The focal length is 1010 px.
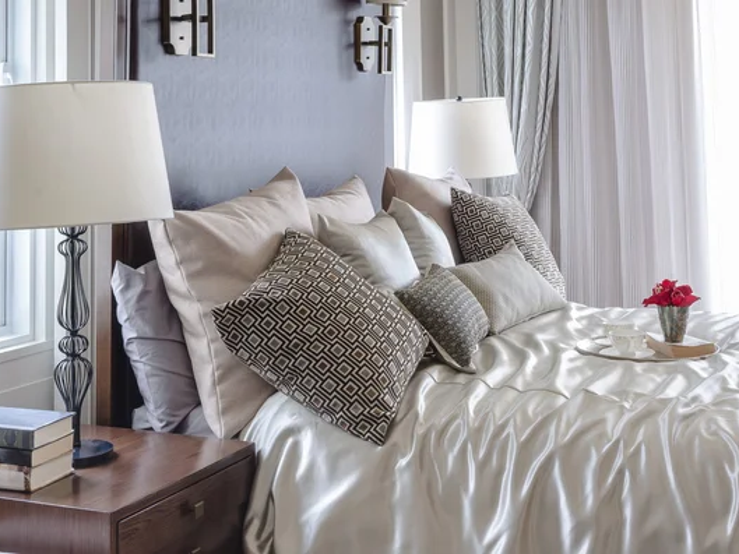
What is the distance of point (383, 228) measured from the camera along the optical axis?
303 centimetres

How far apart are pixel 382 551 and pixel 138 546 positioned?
20.7 inches

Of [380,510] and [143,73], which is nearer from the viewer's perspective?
[380,510]

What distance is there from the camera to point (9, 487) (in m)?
1.97

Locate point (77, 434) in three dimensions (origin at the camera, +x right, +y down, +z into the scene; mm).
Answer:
(-629, 340, 2173)

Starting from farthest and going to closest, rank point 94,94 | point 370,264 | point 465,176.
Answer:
point 465,176, point 370,264, point 94,94

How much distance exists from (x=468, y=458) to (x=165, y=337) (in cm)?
81

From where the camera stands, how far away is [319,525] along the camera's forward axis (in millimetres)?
2198

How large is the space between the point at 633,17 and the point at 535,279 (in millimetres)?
2153

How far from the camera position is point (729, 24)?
188 inches

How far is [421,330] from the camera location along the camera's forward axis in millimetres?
2601

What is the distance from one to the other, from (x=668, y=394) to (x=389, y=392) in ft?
2.12

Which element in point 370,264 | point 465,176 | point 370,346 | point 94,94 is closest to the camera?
point 94,94

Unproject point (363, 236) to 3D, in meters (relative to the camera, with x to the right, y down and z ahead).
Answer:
(-0.02, -0.11, 2.86)

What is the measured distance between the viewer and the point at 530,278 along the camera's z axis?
131 inches

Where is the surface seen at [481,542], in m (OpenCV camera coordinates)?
(0.23, 0.55, 2.10)

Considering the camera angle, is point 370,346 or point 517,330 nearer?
point 370,346

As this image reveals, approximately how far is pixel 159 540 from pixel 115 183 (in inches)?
28.1

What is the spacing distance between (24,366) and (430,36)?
3208mm

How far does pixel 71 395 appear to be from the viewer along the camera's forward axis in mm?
2202

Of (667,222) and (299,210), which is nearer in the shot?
(299,210)

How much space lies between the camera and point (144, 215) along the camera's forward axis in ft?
6.68

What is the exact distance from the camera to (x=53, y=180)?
1920 mm
